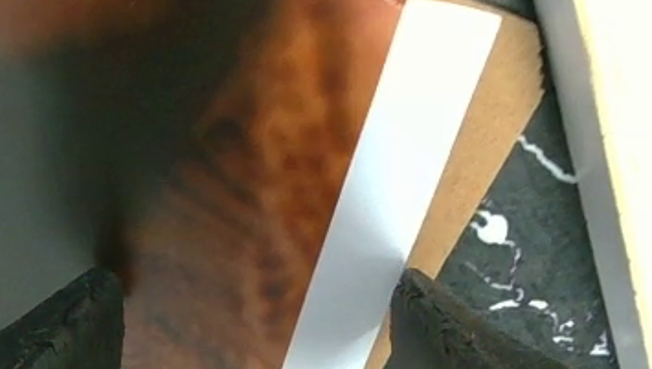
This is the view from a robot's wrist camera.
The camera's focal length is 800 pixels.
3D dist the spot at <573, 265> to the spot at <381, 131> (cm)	5.3
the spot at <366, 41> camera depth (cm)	12.9
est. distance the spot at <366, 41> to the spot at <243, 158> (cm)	2.9
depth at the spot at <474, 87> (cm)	13.6
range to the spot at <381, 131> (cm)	13.8
